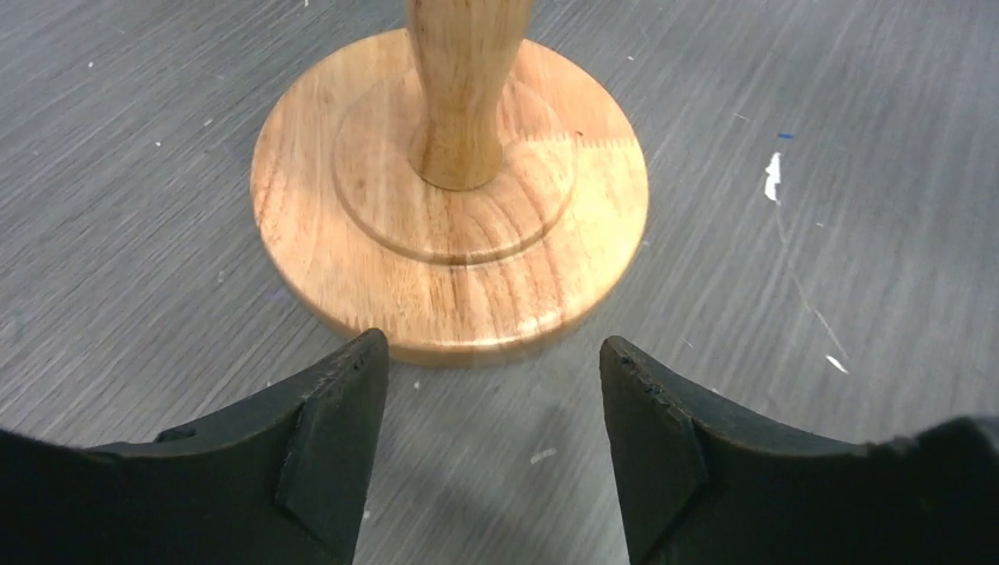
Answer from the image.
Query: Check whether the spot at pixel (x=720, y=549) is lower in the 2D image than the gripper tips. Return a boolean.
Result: True.
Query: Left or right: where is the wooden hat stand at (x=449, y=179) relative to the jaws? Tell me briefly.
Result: Hmm, left.
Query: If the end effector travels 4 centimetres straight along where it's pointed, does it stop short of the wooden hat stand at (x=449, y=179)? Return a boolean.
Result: True
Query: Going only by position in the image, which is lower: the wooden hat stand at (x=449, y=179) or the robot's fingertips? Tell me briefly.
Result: In the image, the robot's fingertips appear lower than the wooden hat stand at (x=449, y=179).
